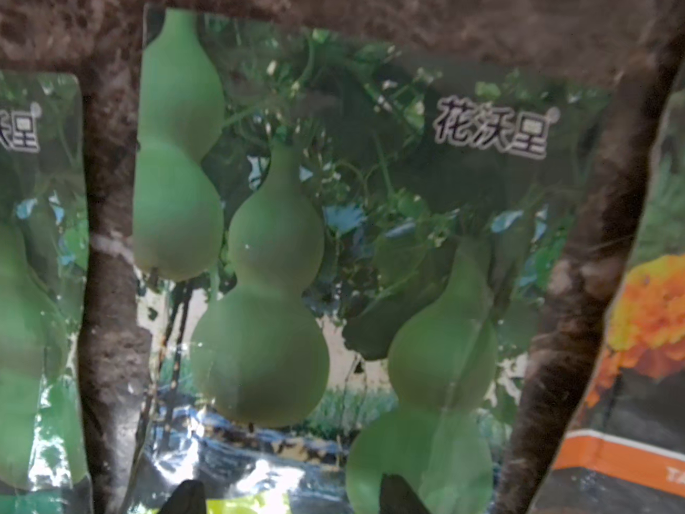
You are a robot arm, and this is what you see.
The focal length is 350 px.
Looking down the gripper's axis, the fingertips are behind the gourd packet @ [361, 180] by 3.1 cm.
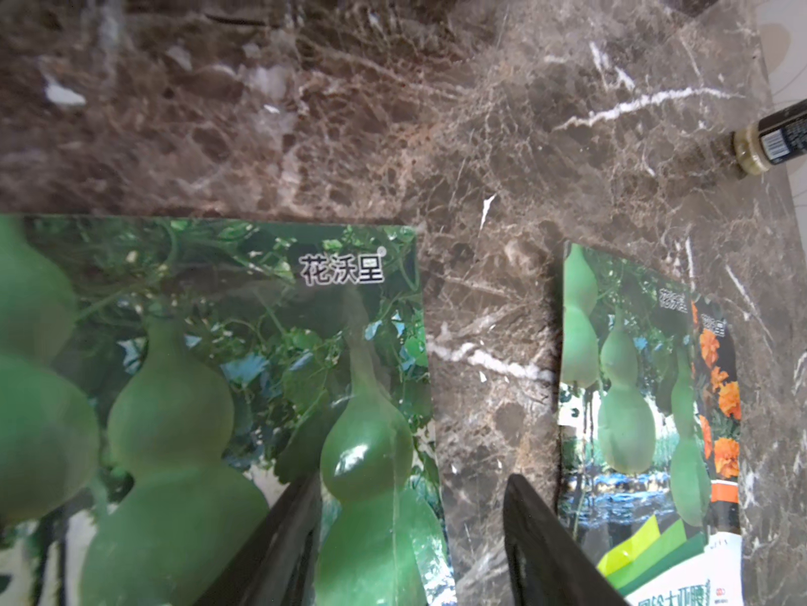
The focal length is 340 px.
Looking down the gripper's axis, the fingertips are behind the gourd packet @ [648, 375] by 7.6 cm.
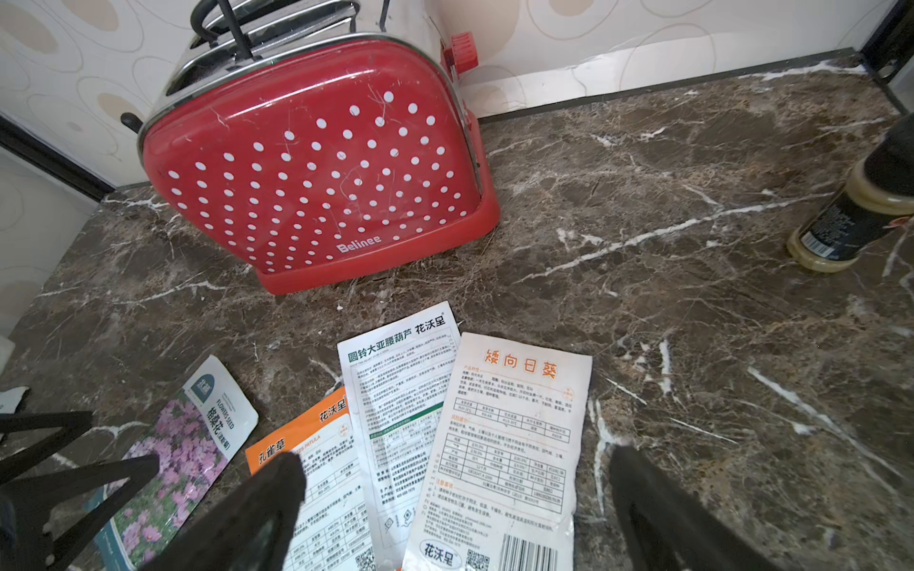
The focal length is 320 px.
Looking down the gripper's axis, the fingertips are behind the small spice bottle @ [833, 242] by 15.2 cm.
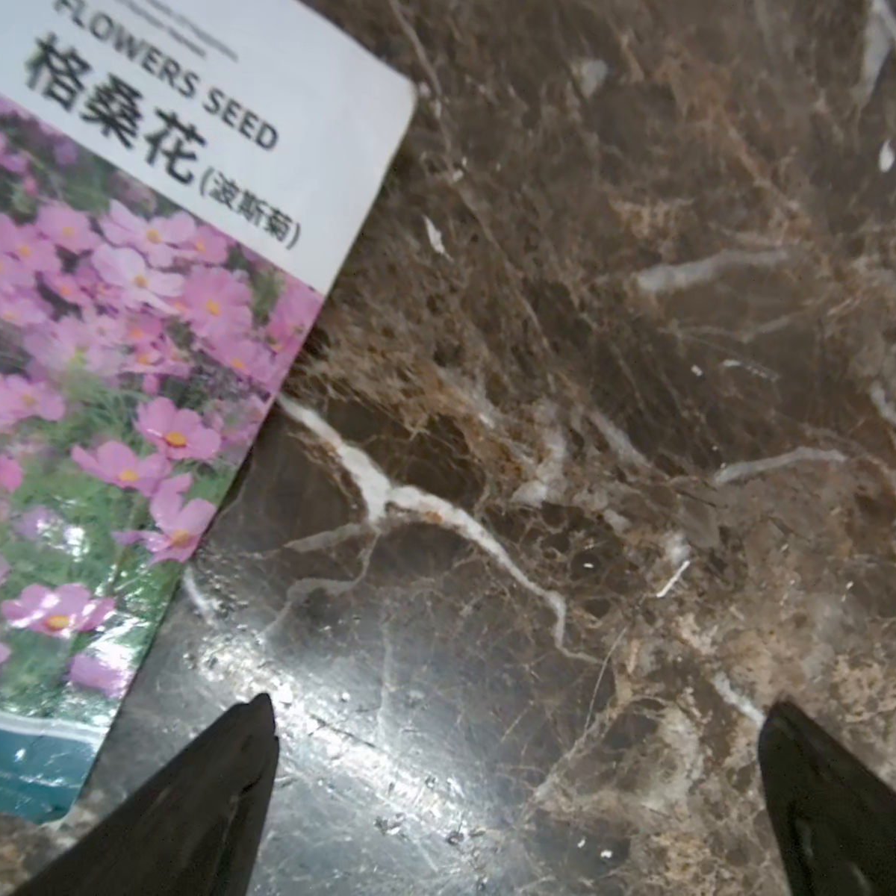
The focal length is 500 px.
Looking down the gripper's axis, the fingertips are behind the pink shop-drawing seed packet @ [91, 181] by 4.4 cm.
